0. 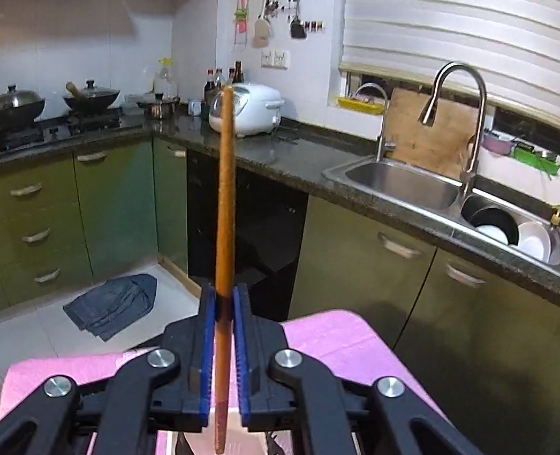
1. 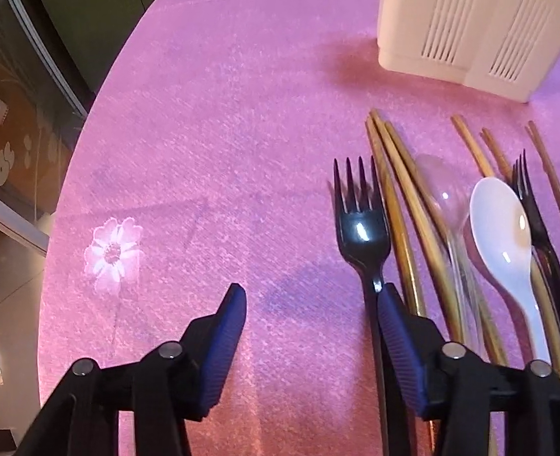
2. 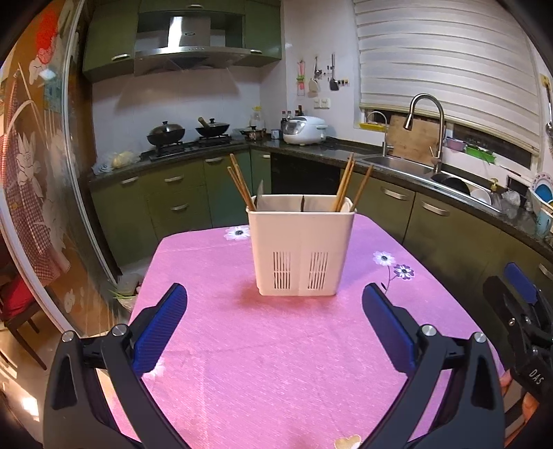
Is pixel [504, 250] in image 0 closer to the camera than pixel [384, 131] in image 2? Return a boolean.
true
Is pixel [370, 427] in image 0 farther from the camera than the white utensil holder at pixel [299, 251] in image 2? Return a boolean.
false
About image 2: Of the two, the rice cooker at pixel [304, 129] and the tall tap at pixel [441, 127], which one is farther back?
the rice cooker
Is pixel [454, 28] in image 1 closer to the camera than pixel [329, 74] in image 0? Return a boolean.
true
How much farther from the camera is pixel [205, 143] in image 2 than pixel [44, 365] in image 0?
1.2 metres
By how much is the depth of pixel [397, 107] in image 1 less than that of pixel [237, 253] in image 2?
0.3 metres
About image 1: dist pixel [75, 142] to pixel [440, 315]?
around 1.2 metres
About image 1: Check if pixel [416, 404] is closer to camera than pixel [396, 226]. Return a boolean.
true
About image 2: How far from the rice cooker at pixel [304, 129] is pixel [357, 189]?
around 0.7 metres
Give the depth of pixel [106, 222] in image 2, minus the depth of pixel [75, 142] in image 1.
0.2 metres
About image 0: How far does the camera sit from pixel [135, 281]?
around 1.6 metres
